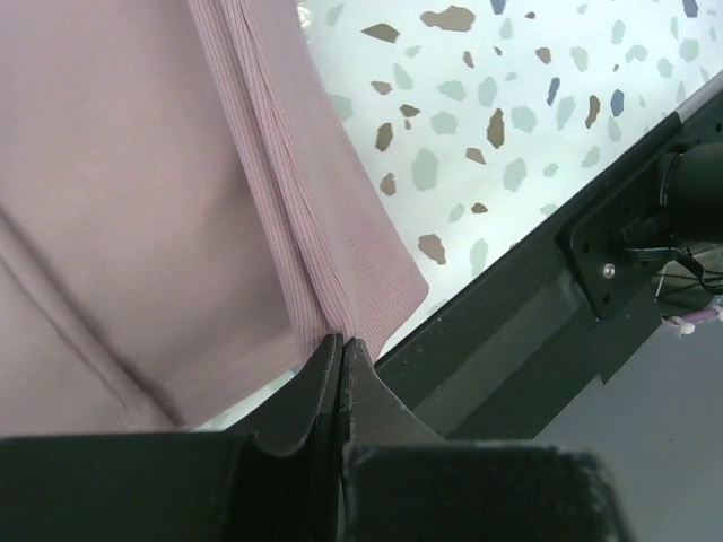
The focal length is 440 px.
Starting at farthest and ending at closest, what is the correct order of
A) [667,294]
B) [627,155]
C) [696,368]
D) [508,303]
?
[696,368]
[667,294]
[627,155]
[508,303]

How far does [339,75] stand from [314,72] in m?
0.028

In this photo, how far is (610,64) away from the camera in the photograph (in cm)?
26.6

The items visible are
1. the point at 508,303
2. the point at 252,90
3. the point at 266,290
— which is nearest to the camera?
the point at 252,90

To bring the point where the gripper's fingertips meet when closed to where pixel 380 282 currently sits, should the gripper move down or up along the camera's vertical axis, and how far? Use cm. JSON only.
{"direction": "up", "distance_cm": 2.1}

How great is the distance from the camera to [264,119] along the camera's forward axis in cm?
14.6

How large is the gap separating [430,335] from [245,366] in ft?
0.322

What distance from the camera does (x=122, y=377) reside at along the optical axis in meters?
0.182

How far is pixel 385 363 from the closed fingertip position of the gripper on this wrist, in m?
0.087

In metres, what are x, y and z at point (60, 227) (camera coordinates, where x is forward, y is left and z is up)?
(0.165, 0.117, 0.018)

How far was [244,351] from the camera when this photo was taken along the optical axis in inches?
7.88

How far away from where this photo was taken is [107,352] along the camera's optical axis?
178 mm

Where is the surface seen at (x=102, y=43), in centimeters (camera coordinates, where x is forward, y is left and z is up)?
(16.2, 10.0, 8.6)

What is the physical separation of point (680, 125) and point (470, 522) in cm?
35.8

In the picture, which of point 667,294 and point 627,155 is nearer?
point 627,155

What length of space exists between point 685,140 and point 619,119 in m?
0.051

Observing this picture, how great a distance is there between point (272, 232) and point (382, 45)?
0.114 meters

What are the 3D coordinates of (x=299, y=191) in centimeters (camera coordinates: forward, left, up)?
(14.8, 2.3, 2.8)

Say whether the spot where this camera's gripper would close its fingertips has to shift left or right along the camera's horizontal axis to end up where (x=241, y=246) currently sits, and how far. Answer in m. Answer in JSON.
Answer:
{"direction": "left", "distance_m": 0.048}

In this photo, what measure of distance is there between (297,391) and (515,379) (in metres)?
0.202

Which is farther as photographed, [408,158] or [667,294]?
[667,294]

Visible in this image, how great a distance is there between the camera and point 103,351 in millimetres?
177

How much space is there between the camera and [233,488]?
0.035m

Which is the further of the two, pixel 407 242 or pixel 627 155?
pixel 627 155

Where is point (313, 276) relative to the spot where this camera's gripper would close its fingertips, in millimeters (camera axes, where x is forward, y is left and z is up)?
(1, 10, 24)

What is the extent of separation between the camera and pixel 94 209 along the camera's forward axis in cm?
16.9

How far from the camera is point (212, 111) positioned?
181 millimetres
